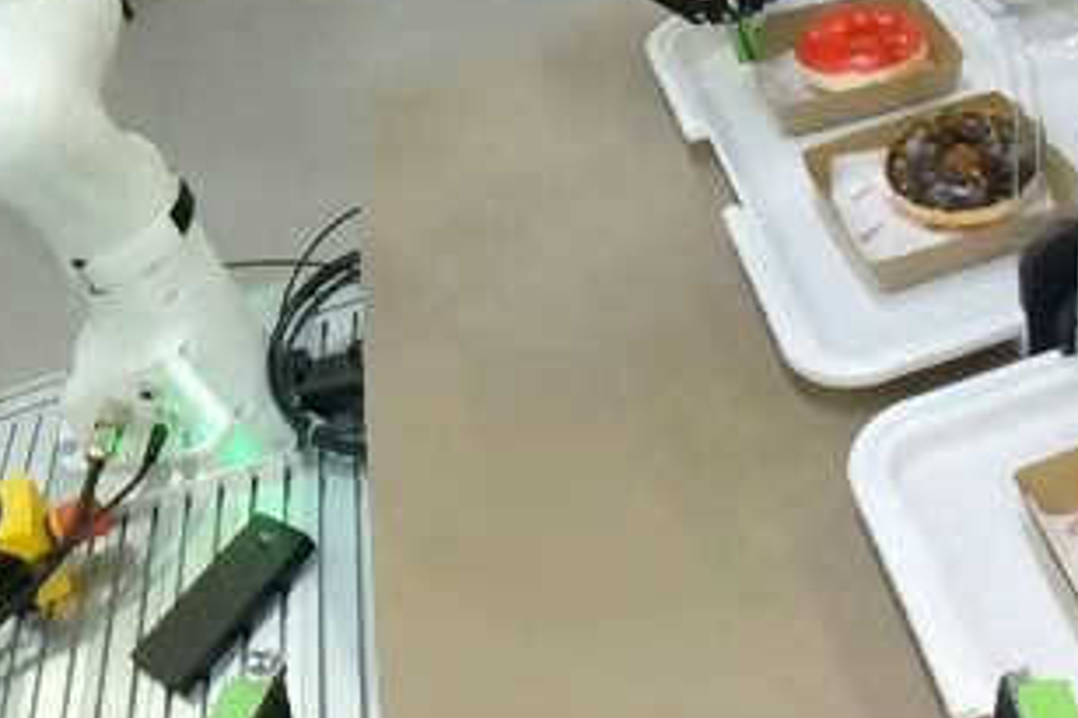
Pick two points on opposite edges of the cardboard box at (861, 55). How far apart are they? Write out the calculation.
Physical span ≈ 14.6 cm
Endpoints: (759, 80), (950, 35)
Span in pixels = √((950 - 759)² + (80 - 35)²) = 196 px
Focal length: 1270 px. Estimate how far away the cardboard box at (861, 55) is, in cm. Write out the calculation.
Distance from the camera = focal length · physical span / span in pixels = 1270 · 14.6 / 196 = 94.6 cm
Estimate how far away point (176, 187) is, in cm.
95.8
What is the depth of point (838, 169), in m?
0.797
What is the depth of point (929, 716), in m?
0.523
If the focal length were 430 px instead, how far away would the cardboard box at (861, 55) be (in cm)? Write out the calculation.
Distance from the camera = focal length · physical span / span in pixels = 430 · 14.6 / 196 = 32.0 cm
